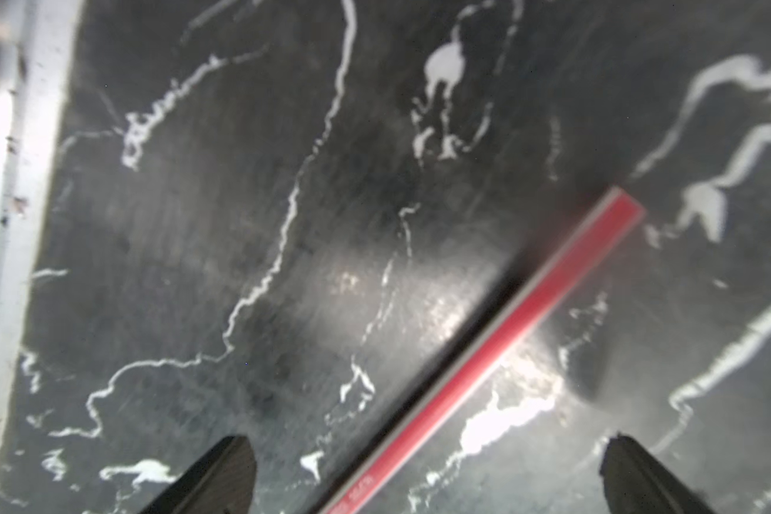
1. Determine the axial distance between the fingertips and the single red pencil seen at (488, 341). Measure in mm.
9mm
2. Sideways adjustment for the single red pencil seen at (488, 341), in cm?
right 1.3cm
